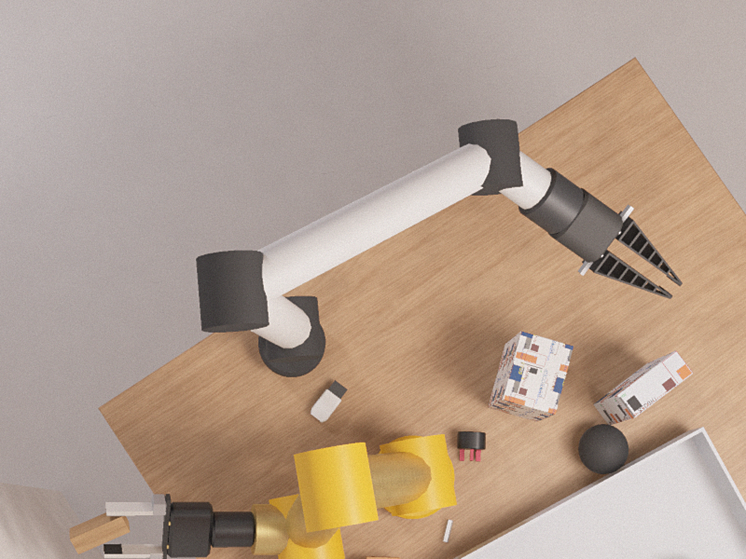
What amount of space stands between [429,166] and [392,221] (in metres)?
0.096

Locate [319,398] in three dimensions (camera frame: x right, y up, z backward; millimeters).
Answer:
(-72, -159, -2292)

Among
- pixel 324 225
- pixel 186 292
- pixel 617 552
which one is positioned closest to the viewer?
pixel 324 225

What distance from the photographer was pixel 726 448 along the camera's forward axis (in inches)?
91.50

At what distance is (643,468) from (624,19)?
1262 millimetres

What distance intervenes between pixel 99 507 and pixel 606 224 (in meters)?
1.450

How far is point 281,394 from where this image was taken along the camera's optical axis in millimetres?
2303

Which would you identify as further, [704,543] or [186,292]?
[186,292]

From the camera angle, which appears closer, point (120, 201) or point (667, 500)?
point (667, 500)

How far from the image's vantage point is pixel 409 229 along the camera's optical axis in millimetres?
2344

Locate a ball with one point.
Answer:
(603,449)

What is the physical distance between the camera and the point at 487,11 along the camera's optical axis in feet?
10.831

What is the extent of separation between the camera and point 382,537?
7.492ft

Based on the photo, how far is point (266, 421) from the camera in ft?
7.537

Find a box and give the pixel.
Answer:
[642, 388]

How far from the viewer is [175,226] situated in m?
3.211

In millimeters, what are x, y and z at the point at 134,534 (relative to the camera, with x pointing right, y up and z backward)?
(-434, -465, -3128)

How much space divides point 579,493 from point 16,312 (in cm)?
133.1

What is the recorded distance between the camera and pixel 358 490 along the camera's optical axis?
1.956m
